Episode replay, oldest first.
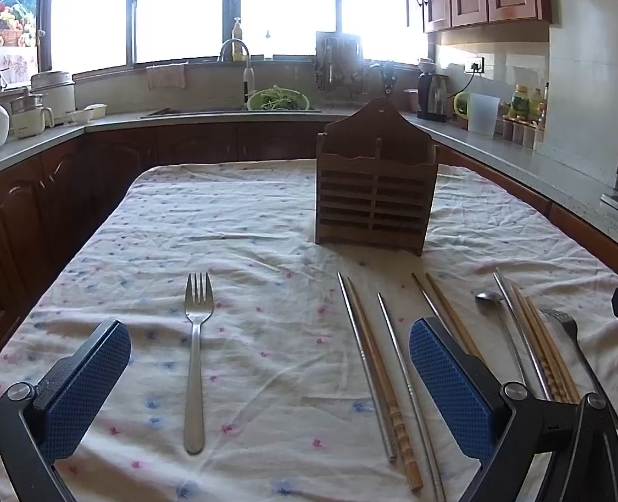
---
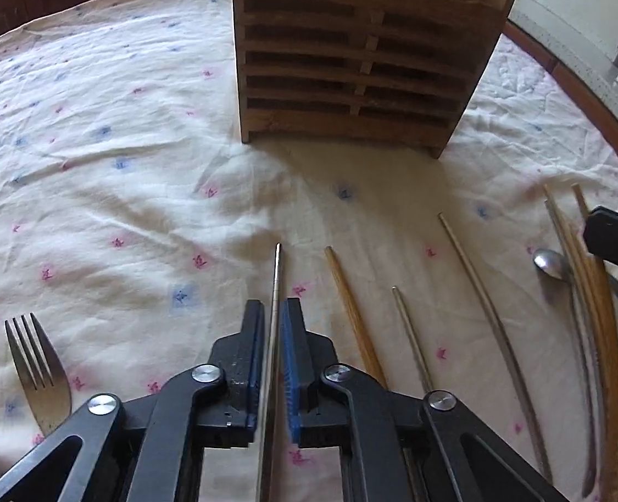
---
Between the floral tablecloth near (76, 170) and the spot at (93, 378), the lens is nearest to the spot at (93, 378).
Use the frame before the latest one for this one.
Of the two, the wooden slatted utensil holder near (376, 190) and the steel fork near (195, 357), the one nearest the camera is the steel fork.
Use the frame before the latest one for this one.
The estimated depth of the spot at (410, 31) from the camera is 1637 millimetres.
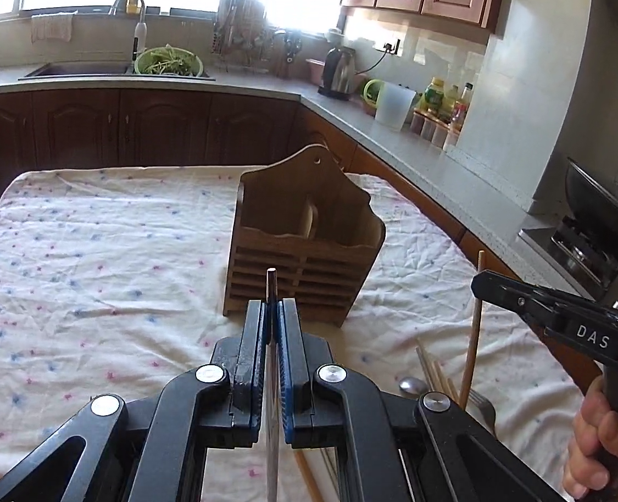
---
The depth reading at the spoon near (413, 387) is 341 millimetres.
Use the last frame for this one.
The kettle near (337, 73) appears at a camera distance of 1334 millimetres.
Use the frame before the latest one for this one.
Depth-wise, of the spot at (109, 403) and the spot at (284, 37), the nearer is the spot at (109, 403).
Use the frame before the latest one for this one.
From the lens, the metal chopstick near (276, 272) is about 161 millimetres away.
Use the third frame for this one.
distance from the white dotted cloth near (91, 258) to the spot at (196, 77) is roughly 1045 millimetres
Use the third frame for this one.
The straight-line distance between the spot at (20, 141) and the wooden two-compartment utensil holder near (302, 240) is 1257 millimetres.
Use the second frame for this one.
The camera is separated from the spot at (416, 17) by 133 millimetres.
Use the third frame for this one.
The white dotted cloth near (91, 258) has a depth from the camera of 358 millimetres.
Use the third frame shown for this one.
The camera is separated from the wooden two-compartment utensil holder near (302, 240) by 313 millimetres.
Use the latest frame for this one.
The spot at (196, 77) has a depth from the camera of 1133 millimetres.
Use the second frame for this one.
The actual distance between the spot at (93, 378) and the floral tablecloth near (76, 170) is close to 132 millimetres.
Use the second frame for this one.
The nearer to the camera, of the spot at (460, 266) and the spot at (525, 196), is the spot at (460, 266).
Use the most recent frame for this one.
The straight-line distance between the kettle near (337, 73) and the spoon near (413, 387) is 1353 millimetres.
